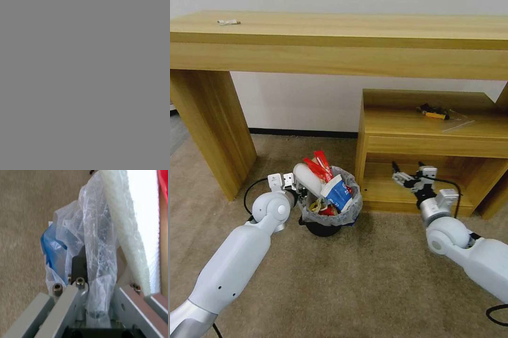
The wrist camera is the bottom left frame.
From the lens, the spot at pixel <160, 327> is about 0.063 meters away.
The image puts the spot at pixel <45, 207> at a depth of 0.509 meters.
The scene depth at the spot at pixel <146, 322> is 0.068 meters.
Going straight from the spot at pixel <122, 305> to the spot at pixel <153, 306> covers 0.021 meters.
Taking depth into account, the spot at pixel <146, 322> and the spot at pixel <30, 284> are 0.383 meters apart.
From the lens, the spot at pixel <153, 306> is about 0.081 meters away.
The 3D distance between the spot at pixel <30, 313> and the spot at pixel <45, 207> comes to 0.499 meters.
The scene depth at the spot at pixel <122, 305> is 0.090 meters.
